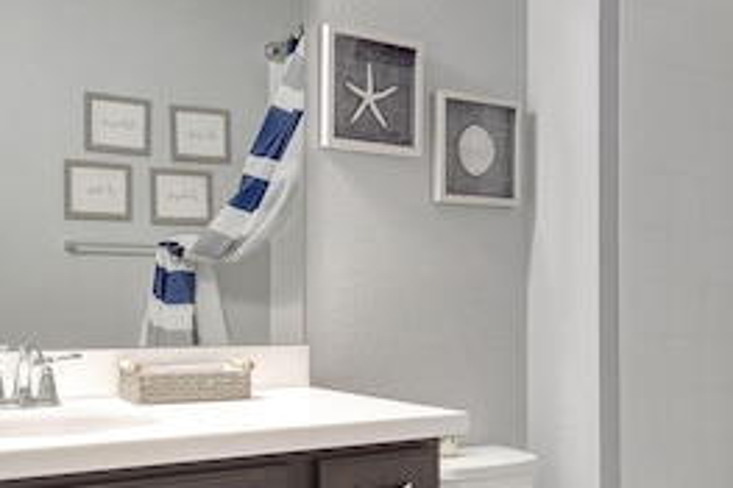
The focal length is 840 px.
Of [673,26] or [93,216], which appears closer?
[93,216]

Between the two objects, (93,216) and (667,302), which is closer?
(93,216)

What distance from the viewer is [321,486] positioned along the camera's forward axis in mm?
1370

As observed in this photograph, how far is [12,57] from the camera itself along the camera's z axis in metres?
1.63

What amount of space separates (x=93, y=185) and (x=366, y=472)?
0.82 m

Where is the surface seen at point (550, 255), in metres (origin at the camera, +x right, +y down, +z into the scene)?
(0.50, 0.03, 2.41)

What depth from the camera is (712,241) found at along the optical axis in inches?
103

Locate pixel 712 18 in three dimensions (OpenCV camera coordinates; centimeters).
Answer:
(100, -66, 264)

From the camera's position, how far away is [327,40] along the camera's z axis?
205 centimetres

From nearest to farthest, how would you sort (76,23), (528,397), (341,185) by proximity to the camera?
(76,23) < (341,185) < (528,397)

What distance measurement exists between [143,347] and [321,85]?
766 millimetres

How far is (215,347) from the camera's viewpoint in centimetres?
187

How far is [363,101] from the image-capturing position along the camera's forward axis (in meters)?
2.10

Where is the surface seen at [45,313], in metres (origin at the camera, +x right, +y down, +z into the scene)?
(-0.66, 0.14, 1.64)

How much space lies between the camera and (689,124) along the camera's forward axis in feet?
8.37

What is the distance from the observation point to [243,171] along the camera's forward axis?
76.1 inches

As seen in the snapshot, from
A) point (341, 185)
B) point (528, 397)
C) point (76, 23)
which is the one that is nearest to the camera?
point (76, 23)

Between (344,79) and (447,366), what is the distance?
0.80m

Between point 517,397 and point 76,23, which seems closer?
point 76,23

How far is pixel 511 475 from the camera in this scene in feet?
6.67

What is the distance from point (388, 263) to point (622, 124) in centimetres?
76

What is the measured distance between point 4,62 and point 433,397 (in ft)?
4.37

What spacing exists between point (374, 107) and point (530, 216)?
24.4 inches
